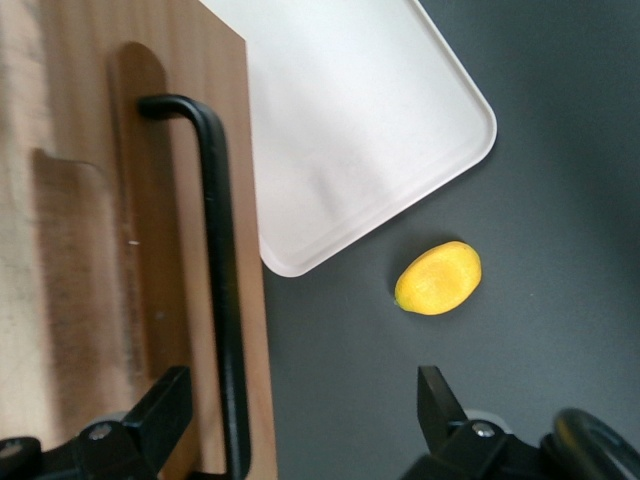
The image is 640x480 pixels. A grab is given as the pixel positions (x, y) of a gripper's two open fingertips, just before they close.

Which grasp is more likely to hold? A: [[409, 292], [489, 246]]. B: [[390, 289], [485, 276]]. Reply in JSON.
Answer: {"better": "B", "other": "finger_hits_object"}

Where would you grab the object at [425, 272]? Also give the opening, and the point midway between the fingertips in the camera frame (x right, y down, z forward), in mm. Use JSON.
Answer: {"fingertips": [[411, 247], [462, 308]], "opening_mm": 76, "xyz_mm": [107, 36, 370]}

